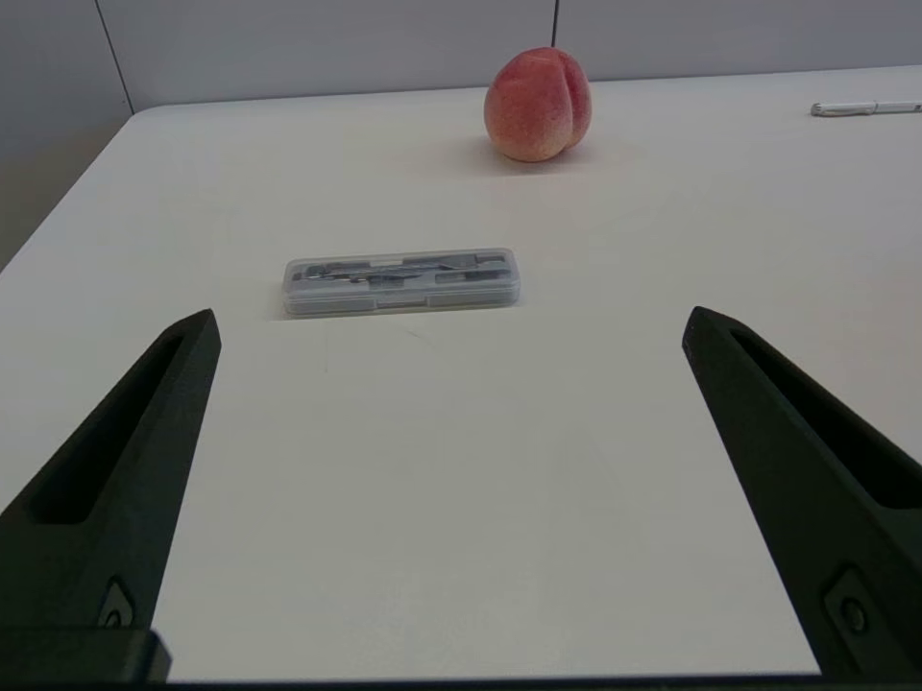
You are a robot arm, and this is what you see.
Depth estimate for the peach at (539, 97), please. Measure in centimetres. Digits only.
41.7
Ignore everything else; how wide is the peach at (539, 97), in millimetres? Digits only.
73
